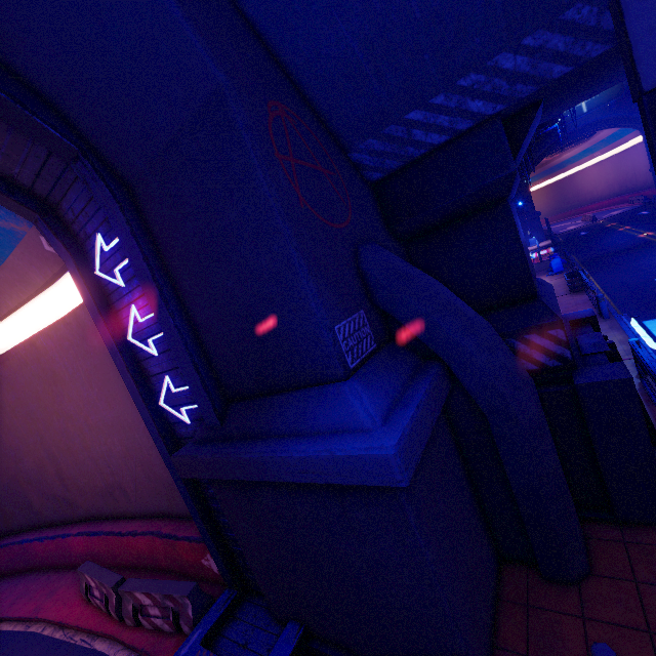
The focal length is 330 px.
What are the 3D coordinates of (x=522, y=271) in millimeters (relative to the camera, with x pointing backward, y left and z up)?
(-6070, -3595, 1053)

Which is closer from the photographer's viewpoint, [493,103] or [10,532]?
[493,103]

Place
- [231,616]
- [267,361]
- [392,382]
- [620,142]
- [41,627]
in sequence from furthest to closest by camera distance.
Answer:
1. [620,142]
2. [41,627]
3. [231,616]
4. [267,361]
5. [392,382]

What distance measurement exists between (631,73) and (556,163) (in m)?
75.5

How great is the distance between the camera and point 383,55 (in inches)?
181

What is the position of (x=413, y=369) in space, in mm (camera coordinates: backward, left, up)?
(-4977, -1299, -630)

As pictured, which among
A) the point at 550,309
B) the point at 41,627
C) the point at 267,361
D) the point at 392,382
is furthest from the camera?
the point at 41,627

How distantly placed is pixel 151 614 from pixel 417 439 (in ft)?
26.7

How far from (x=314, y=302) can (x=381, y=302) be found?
59.6 inches

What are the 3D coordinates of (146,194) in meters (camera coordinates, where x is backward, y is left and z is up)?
(-5.05, 2.80, 2.06)

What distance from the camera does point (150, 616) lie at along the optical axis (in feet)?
24.4

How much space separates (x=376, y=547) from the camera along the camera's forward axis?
4.31 m

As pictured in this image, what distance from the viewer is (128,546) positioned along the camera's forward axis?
9.72m

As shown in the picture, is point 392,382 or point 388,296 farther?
point 388,296

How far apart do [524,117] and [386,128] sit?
2.37m

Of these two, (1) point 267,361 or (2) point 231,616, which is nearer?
(1) point 267,361

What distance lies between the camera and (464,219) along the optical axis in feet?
20.6

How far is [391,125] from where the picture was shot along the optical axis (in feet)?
17.8

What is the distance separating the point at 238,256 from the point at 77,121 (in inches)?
120

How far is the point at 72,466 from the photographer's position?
35.7 ft

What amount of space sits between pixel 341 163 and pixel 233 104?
7.57ft

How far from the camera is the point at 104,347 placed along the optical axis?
829 cm

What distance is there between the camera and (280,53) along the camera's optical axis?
470 cm
